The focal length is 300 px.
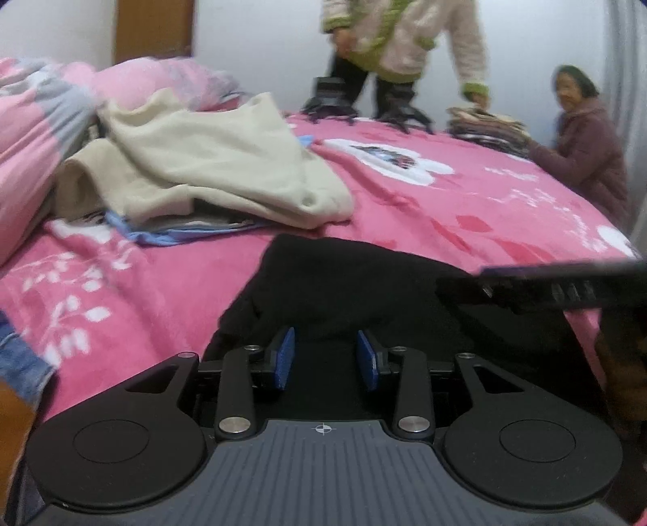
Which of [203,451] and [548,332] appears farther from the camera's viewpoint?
[548,332]

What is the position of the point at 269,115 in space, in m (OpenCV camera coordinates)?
(-0.088, -0.235, 0.430)

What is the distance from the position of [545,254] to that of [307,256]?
0.259 metres

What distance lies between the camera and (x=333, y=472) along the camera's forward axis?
0.048 m

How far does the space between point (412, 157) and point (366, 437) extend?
21.17 inches

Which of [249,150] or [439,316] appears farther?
[249,150]

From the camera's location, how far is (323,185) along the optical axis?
0.284 metres

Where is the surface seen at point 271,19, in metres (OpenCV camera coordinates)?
(-0.318, -1.452, 1.333)

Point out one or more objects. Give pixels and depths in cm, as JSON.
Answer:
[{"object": "cream sweater", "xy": [210, 170], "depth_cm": 25.0}, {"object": "black garment", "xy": [364, 291], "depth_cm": 16.6}]

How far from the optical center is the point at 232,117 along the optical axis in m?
0.418

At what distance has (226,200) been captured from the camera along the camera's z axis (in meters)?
0.224

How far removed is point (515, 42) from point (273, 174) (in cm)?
178.1

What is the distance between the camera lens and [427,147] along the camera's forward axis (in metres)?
0.619

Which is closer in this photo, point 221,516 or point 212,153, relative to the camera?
point 221,516

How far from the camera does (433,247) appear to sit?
0.244 metres

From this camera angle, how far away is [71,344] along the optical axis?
4.92 inches

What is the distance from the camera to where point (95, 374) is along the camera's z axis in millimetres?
114

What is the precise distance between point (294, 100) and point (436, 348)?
5.924ft
